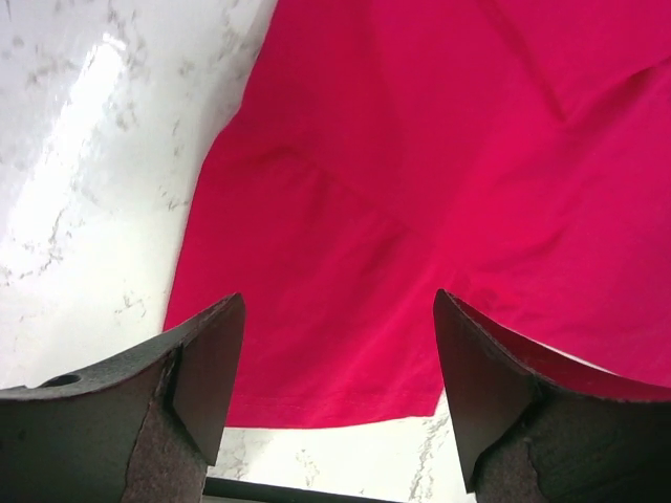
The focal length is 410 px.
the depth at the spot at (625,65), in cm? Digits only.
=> 24.9
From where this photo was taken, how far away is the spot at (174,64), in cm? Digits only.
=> 16.8
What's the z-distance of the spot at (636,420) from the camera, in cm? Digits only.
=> 4.8
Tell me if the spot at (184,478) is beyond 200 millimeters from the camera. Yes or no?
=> no
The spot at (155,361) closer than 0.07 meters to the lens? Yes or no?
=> no
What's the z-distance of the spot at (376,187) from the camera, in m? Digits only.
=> 0.221
